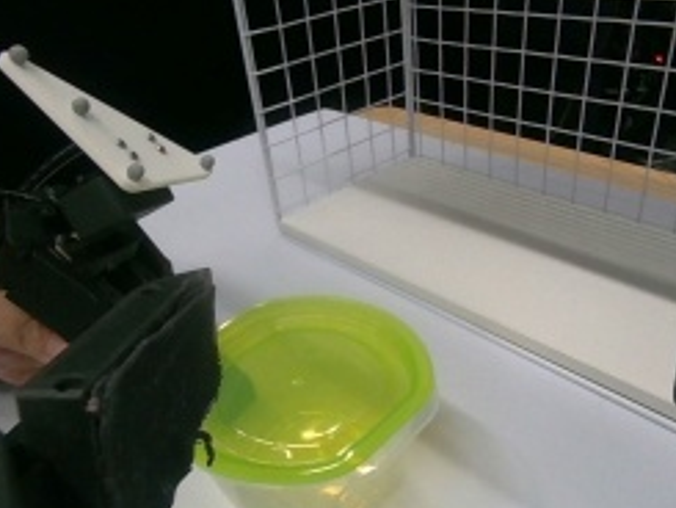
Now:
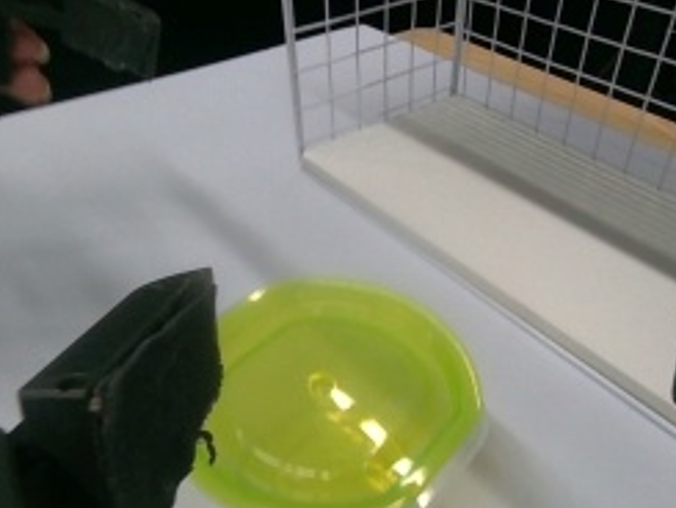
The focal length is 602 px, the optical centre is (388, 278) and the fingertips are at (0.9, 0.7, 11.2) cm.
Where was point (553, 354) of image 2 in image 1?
[521, 359]
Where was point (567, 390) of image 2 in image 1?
[536, 387]
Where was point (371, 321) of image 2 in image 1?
[343, 329]
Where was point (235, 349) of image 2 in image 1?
[228, 354]
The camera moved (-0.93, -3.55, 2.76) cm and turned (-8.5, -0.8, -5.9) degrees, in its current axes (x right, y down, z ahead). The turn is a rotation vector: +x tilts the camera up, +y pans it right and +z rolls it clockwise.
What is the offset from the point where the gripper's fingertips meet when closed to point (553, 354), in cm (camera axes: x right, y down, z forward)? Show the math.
In image 1: (521, 359)
Lens distortion: small
Without the rotation = (521, 359) rotated by (8.5, 0.8, 5.9) degrees = (524, 283)
Shift in y = 283 − 354 = -71 px
Pixels from centre = 283 − 278 = 5 px
Depth = (focal length × move down − pixels from centre × move ahead) / shift = (602 × (-3.55) − 5 × 2.76) / (-71) = (-2137.1 − 13.8) / (-71) = -2150.9 / (-71) = 30.3 cm
Right of the camera = (x − centre x) × depth / focal length = (553 − 388) × 30.3 / 602 = 8.3 cm
Down from the camera = (y − centre y) × depth / focal length = (354 − 278) × 30.3 / 602 = 3.8 cm
From the fingertips = (right, down, depth) − fingertips = (8.3, 3.8, 30.3) − (0.9, 0.7, 11.2) = (7.4, 3.1, 19.1) cm
Between the fingers? no
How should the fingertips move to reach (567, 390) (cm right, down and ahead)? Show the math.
In image 1: (536, 387)
Lens distortion: small
Without the rotation = (536, 387) rotated by (8.5, 0.8, 5.9) degrees = (535, 312)
Shift in y = 312 − 390 = -78 px
Pixels from centre = 312 − 278 = 34 px
Depth = (focal length × move down − pixels from centre × move ahead) / shift = (602 × (-3.55) − 34 × 2.76) / (-78) = (-2137.1 − 93.84) / (-78) = -2230.94 / (-78) = 28.6 cm
Right of the camera = (x − centre x) × depth / focal length = (567 − 388) × 28.6 / 602 = 8.5 cm
Down from the camera = (y − centre y) × depth / focal length = (390 − 278) × 28.6 / 602 = 5.3 cm
From the fingertips = (right, down, depth) − fingertips = (8.5, 5.3, 28.6) − (0.9, 0.7, 11.2) = (7.6, 4.6, 17.4) cm
Between the fingers? no
